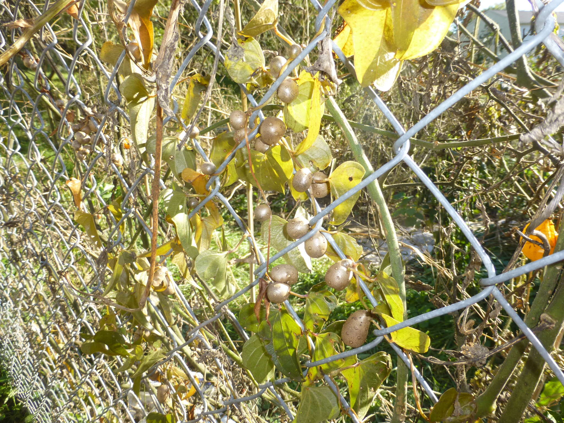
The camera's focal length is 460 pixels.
What's the actual width across the orange leaf seen at (538,249)? Answer in a sentence.
Answer: The orange leaf seen at (538,249) is approximately 2 centimeters in width.
Say the depth of the curled dry leaf seen at (75,191). Answer in a sentence.
Answer: From the lens, the curled dry leaf seen at (75,191) is about 26 centimeters away.
What depth would a depth sensor at the camera report for the orange leaf seen at (538,249)? Answer in a sentence.
Answer: The orange leaf seen at (538,249) appears at a camera distance of 21 centimeters.
What is the distance between the orange leaf seen at (538,249) and the curled dry leaf seen at (75,191), measured point to point? Answer in a sentence.
Answer: The real-world distance between the orange leaf seen at (538,249) and the curled dry leaf seen at (75,191) is approximately 24 centimeters.
